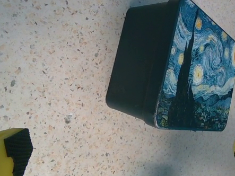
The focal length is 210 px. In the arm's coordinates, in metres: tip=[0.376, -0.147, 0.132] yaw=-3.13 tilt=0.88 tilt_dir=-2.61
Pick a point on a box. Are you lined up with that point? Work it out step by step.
Box: pixel (141, 59)
Spot straight below the gripper: (30, 95)
Error right in the image: about 0.093 m
Error up in the image: about 0.030 m
Image right, in the arm's axes = (cos(yaw), sin(yaw)) = (cos(-3.13), sin(-3.13)) = (-1.000, -0.012)
Image up, in the arm's axes = (-sin(yaw), cos(yaw)) = (0.012, -1.000)
Move = error right * image right + error up * image up = 0.093 * (-1.000, -0.012) + 0.030 * (0.012, -1.000) = (-0.093, -0.031) m
New position = tip + move = (0.376, -0.147) + (-0.093, -0.031) = (0.283, -0.178) m
Distance to move = sqrt((-0.093)^2 + (-0.031)^2) = 0.098 m
Lined up (within 0.02 m)? 0.098 >= 0.02, so no
